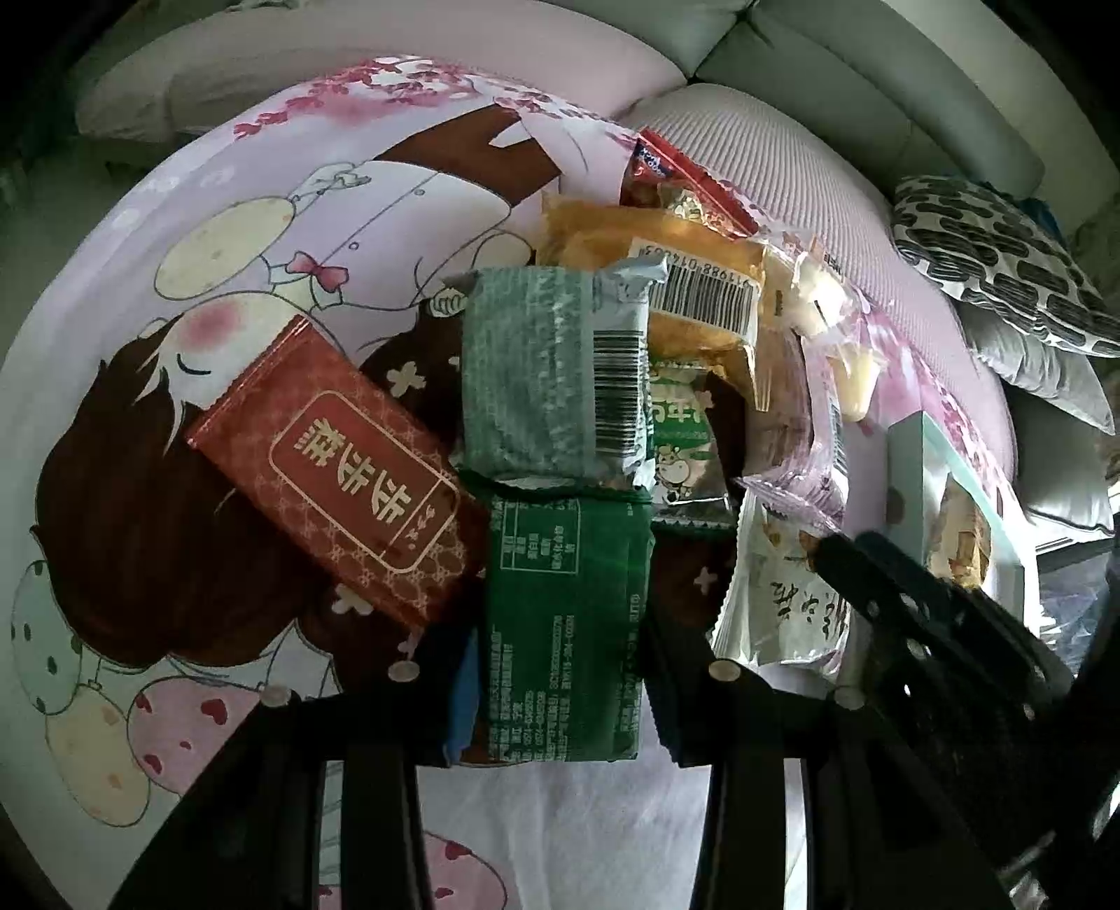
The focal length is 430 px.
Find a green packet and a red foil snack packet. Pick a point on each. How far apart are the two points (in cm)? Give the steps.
Green packet: at (569, 563), depth: about 9.9 cm
Red foil snack packet: at (324, 453), depth: about 11.8 cm
Gap in the image plane: about 7.9 cm
Depth gap = 11.8 - 9.9 = 1.9 cm
Total distance = sqrt(gap in the image plane^2 + depth gap^2) = sqrt(7.9^2 + 1.9^2) = 8.1 cm
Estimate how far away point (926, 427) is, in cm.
20.1
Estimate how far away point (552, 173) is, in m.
0.189
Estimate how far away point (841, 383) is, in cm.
19.8
